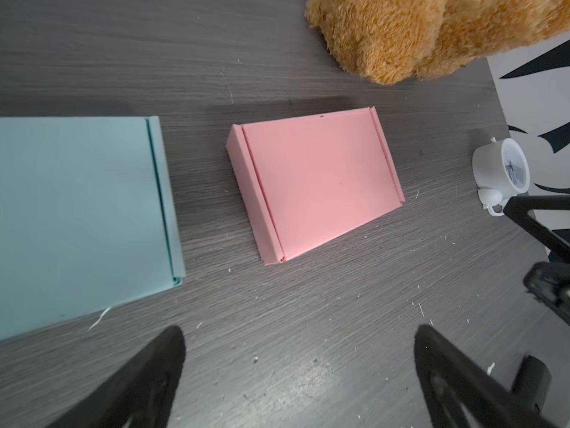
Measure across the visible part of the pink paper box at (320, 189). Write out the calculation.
Physical span: about 10.1 cm
Endpoints: (298, 117), (335, 237)
Span in the image = sqrt((335 - 298)^2 + (237 - 117)^2) = 126 px
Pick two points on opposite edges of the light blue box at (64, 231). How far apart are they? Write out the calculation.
Physical span: about 10.1 cm
Endpoints: (64, 118), (65, 319)
Span in the image = sqrt((65 - 64)^2 + (319 - 118)^2) = 201 px
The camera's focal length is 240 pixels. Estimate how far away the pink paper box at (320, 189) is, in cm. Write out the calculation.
Depth = focal length * physical span / span in the image = 240 * 10.1 / 126 = 19.2 cm
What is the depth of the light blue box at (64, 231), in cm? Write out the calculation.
Depth = focal length * physical span / span in the image = 240 * 10.1 / 201 = 12.1 cm
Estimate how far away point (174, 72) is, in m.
0.21
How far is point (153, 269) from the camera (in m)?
0.14
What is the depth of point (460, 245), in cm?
34.7
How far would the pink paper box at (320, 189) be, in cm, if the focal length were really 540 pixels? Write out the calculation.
Depth = focal length * physical span / span in the image = 540 * 10.1 / 126 = 43.3 cm
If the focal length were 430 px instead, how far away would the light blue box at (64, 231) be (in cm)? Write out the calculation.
Depth = focal length * physical span / span in the image = 430 * 10.1 / 201 = 21.6 cm
